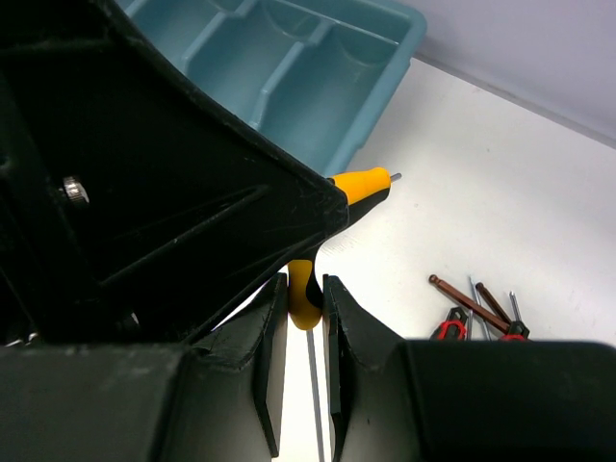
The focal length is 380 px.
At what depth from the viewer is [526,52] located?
485mm

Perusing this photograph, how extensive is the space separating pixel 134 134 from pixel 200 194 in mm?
21

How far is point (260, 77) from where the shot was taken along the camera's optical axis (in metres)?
0.538

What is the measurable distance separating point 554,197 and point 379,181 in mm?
432

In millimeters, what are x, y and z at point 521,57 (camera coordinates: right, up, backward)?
(287, 228, -496)

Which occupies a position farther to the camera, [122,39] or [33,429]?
[122,39]

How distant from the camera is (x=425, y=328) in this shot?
426mm

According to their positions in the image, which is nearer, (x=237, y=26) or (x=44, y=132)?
(x=44, y=132)

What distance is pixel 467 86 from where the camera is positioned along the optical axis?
0.545 metres

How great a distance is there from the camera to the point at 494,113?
20.73 inches

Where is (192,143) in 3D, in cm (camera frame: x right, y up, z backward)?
(-2.5, 1.9, -8.5)

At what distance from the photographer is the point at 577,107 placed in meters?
0.505

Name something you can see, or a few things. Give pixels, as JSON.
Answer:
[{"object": "tray", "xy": [361, 91]}]

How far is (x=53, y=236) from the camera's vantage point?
2.48 inches

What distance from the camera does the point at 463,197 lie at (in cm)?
48.2

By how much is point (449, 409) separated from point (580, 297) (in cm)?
50.8

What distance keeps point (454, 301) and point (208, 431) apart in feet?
1.424
